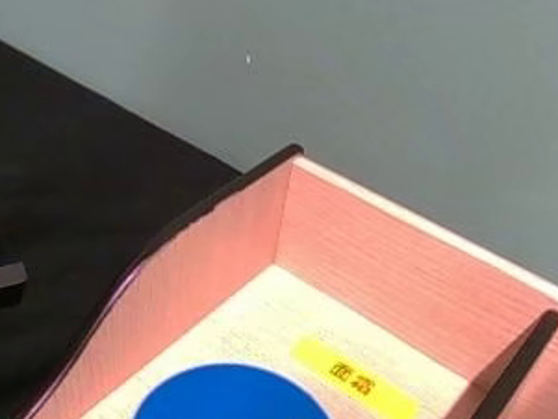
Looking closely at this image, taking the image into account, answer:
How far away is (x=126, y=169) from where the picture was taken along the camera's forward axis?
19.39 inches

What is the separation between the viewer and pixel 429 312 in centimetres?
27.3

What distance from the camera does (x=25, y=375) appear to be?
0.345 meters

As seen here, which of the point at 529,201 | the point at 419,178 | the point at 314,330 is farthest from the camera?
the point at 419,178

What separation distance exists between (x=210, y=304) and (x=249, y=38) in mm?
231

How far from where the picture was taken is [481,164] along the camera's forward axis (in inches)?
16.12

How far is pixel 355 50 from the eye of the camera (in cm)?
42.3

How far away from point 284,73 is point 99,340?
0.890 feet

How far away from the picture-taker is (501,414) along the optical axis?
208 millimetres

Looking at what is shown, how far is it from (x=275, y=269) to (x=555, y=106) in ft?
0.547

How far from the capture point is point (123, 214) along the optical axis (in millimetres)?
456

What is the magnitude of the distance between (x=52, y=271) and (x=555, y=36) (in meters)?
0.285

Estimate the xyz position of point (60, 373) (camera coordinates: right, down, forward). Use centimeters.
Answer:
(-6.8, 5.1, 21.9)

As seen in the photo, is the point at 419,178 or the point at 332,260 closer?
the point at 332,260

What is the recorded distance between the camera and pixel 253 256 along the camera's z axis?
29.0 cm

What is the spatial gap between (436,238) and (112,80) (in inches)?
14.47

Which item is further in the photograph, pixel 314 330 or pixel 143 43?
pixel 143 43

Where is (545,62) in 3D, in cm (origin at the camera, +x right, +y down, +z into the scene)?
(12.5, -6.9, 36.6)

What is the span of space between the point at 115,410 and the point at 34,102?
0.360m

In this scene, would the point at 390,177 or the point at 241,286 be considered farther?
the point at 390,177

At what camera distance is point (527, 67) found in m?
0.372

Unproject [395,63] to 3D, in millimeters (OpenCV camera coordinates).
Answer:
(62, -79, 412)

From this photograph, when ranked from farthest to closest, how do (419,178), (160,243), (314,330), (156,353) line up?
(419,178), (314,330), (156,353), (160,243)
